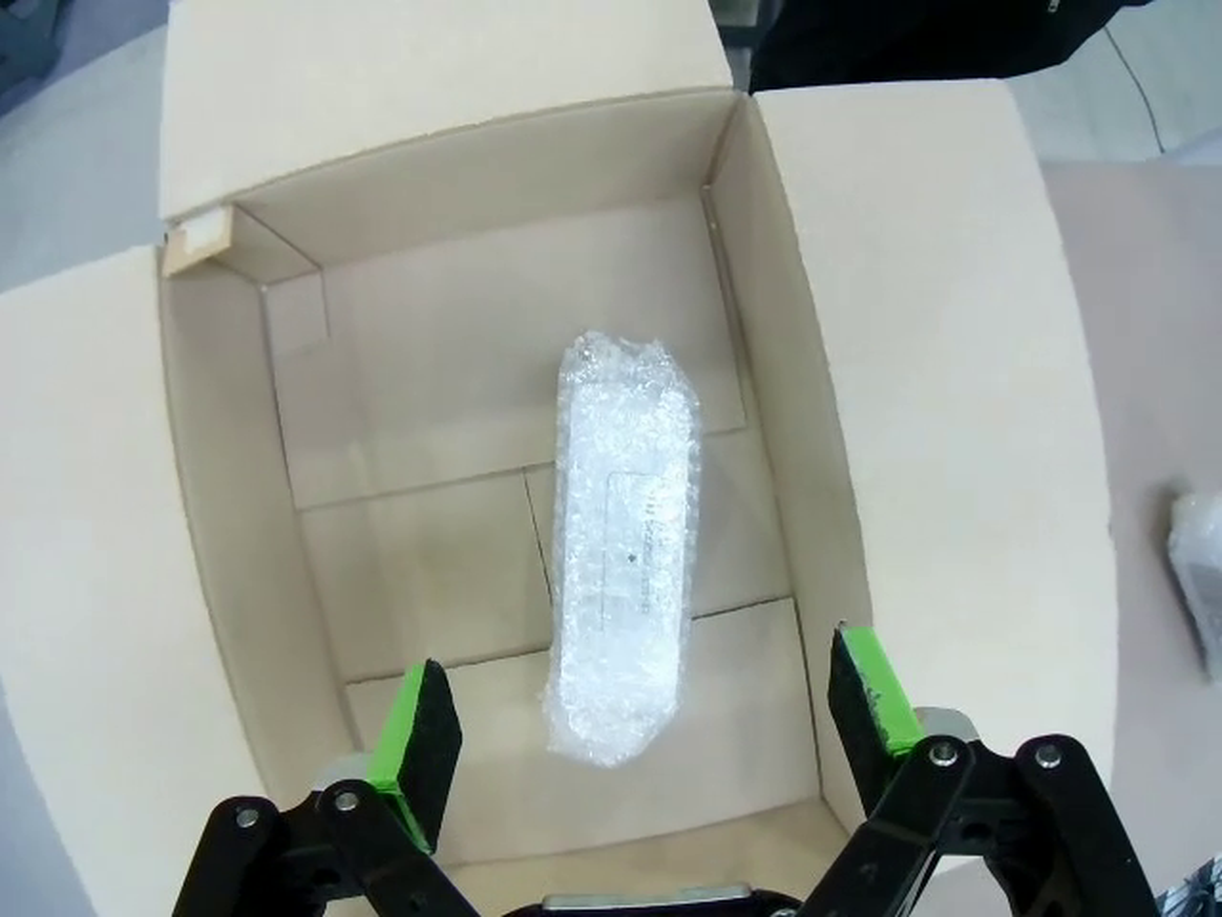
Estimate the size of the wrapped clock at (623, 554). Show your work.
Actual size ~ 17.0 cm
Edge pixels: (617, 765), (631, 343)
Apparent size = sqrt((631 - 617)**2 + (765 - 343)**2) = 422 px
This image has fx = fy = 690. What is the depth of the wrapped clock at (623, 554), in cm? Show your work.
Distance from the camera = focal length * actual size / apparent size = 690 * 17.0 / 422 = 27.8 cm
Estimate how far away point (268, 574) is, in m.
0.295
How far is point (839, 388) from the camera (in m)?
0.241
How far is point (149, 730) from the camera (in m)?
0.232
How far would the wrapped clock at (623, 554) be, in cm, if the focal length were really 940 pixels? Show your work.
Distance from the camera = focal length * actual size / apparent size = 940 * 17.0 / 422 = 37.9 cm
